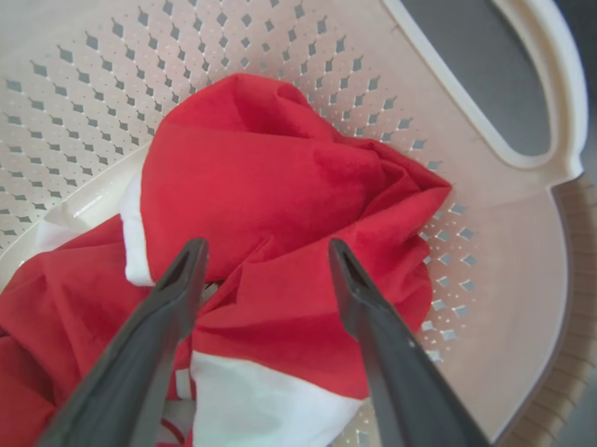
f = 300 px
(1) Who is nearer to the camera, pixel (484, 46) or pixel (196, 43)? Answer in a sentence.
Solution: Pretty sure it's pixel (196, 43).
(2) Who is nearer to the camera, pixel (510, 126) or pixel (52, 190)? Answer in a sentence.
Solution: Pretty sure it's pixel (52, 190).
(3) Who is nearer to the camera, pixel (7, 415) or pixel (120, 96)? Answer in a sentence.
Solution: Pretty sure it's pixel (7, 415).
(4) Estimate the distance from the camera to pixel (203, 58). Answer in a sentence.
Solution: It's about 17.8 cm away.
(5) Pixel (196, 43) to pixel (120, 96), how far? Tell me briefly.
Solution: Roughly 5.7 cm in a straight line.
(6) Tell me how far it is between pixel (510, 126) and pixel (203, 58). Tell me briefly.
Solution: Roughly 31.0 cm in a straight line.
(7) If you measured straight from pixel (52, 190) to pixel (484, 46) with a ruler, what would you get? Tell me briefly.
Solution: roughly 42.0 cm
